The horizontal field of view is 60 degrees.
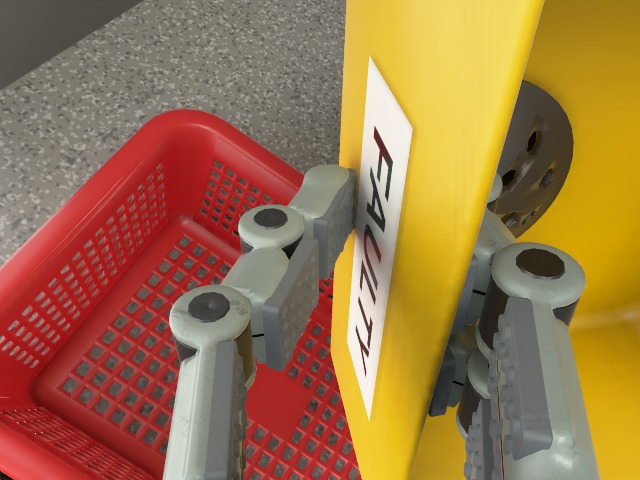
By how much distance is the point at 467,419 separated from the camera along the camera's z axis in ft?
0.368

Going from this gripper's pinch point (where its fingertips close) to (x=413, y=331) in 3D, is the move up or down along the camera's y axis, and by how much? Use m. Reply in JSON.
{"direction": "down", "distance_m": 0.026}

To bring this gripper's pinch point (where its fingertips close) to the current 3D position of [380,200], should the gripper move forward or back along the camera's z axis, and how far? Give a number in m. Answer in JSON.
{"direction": "back", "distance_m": 0.023}

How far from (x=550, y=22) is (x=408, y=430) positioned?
0.374ft

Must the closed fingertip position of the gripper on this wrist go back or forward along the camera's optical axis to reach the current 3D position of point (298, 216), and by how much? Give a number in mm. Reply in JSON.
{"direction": "back", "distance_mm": 19}

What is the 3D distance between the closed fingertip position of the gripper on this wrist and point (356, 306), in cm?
3.3

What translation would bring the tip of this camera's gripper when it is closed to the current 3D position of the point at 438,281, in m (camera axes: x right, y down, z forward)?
(0.009, 0.015, -0.052)

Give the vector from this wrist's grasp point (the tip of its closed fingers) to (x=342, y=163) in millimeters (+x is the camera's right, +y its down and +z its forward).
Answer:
(-4, -14, 15)

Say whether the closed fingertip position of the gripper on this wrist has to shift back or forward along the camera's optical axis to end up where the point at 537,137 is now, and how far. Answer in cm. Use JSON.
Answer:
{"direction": "forward", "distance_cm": 2.4}

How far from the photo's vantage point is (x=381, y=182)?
120 mm

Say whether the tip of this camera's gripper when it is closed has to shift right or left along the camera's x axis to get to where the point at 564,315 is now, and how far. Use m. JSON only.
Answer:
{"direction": "right", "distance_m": 0.029}

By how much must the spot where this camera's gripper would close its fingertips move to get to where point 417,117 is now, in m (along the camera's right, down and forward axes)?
(0.006, -0.013, -0.051)

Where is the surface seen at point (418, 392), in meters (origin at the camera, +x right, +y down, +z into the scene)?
(0.020, 0.031, 0.112)

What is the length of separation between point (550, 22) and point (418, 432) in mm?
114

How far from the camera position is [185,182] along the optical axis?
332 mm

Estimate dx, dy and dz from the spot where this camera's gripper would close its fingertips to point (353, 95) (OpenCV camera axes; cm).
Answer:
(-0.3, -2.8, -0.8)

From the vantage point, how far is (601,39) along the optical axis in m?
0.157

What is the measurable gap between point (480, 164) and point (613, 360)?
0.206 m

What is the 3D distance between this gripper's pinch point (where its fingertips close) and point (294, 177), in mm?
168

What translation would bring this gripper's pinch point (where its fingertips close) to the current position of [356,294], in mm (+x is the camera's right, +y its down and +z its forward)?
(0, 24, 15)
